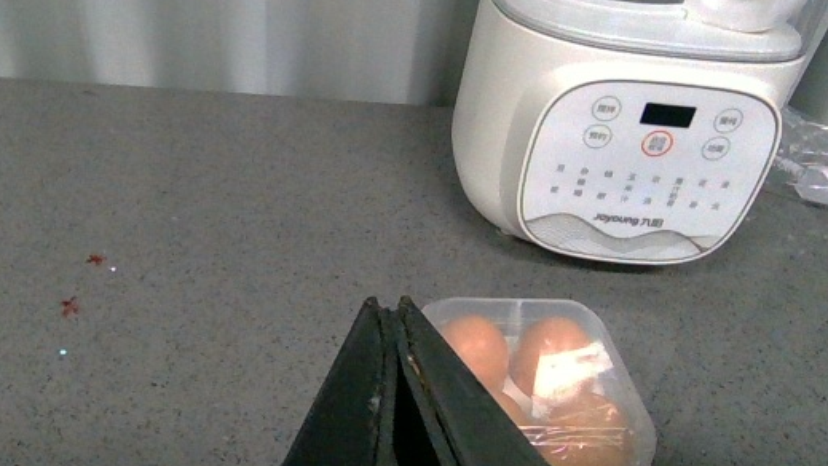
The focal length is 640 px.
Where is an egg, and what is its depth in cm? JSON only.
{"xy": [476, 337], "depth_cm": 32.4}
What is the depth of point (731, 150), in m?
0.391
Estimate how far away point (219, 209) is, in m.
0.503
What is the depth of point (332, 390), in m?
0.076
